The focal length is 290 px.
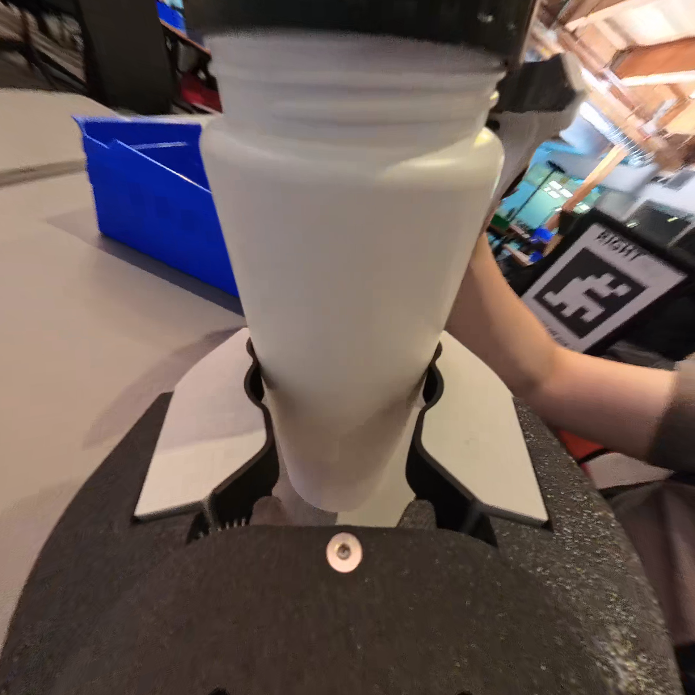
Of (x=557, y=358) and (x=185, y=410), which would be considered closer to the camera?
(x=185, y=410)

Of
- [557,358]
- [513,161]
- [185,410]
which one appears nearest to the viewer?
[185,410]

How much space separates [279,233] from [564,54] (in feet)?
0.366

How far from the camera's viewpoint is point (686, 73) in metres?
3.317

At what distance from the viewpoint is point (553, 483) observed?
6.5cm

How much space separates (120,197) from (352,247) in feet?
1.093

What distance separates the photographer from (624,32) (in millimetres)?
3826

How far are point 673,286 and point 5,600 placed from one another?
906 mm

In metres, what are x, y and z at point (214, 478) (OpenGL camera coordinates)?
(-0.029, -0.029, -0.064)

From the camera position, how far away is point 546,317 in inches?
28.65

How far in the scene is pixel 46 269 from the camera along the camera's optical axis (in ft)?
0.815

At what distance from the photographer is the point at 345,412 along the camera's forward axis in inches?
3.84

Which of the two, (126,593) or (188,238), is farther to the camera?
(188,238)

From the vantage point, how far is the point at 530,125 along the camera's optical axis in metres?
0.112

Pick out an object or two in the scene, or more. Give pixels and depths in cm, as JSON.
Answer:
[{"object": "white bottle", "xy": [349, 263], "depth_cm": 6.4}, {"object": "grey table", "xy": [75, 337], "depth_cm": 21.8}]

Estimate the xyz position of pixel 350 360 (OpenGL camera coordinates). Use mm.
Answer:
(1, -4, -83)

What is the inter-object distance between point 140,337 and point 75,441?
0.314 feet

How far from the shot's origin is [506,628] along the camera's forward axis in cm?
4.2
